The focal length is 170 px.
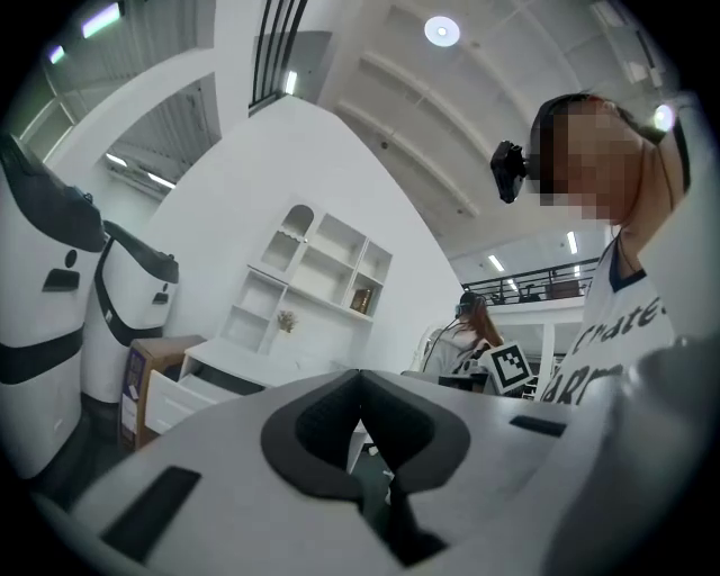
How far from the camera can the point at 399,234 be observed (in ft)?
6.325

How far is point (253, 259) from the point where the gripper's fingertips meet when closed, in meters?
1.139

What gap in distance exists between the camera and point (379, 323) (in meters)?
1.627

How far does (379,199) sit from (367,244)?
85.6 centimetres

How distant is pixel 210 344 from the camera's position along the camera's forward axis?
72.3cm

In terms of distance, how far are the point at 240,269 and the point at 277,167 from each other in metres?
1.080

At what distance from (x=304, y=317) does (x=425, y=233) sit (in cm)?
186.8

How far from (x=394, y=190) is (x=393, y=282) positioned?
1250 mm

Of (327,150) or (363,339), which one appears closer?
(363,339)

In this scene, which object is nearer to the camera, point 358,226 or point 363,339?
point 363,339

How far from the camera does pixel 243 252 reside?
3.863ft

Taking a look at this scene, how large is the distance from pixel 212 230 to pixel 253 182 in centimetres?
57.3

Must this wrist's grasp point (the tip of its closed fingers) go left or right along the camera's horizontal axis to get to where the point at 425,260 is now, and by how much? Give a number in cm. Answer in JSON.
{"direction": "right", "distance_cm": 85.2}

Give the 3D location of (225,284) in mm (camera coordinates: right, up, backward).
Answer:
(-1001, 26, -1092)

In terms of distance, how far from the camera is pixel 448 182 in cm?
459.5

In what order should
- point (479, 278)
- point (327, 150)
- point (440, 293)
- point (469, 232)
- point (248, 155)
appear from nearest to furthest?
point (248, 155), point (327, 150), point (440, 293), point (469, 232), point (479, 278)

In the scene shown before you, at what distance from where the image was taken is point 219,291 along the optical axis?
1.066 m

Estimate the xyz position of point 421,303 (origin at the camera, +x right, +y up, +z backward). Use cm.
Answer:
(74.0, -18.6, -193.1)

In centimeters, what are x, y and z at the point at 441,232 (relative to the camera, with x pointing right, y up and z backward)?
(302.8, 201.9, -568.6)

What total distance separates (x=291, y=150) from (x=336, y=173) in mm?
564

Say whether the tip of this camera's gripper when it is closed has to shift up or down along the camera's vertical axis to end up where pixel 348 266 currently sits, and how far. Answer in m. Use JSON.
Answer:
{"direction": "up", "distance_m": 0.220}

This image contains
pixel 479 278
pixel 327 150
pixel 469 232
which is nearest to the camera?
pixel 327 150

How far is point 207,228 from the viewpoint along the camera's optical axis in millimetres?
1062

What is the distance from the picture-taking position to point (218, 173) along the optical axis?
44.23 inches

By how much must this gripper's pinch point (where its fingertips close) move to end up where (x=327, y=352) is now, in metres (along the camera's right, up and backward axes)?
(-0.267, -0.500, -1.266)

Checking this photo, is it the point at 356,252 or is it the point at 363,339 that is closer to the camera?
the point at 363,339

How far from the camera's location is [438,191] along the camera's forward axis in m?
4.888
